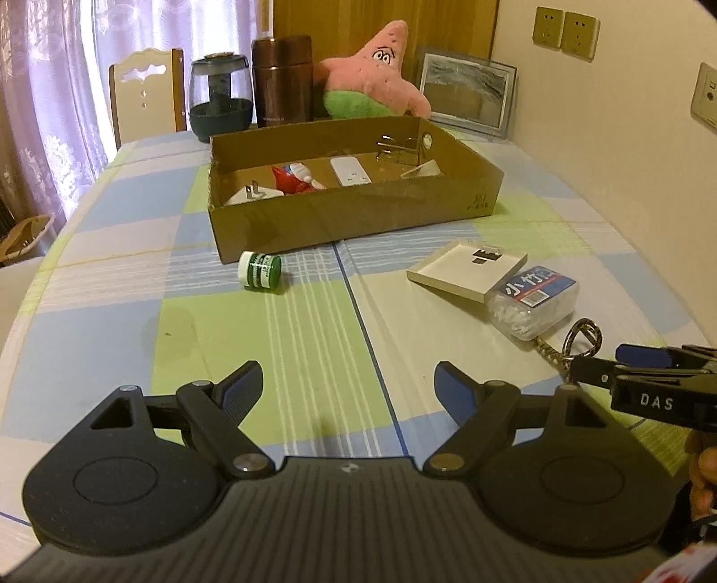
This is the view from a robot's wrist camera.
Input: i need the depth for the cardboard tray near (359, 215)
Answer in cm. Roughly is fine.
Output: Roughly 33 centimeters from the viewpoint.
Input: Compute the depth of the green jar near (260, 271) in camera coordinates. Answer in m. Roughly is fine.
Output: It's about 0.28 meters away.
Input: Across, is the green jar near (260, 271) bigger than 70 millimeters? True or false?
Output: False.
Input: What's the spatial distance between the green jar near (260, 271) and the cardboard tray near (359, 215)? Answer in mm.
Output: That's roughly 116 millimeters.
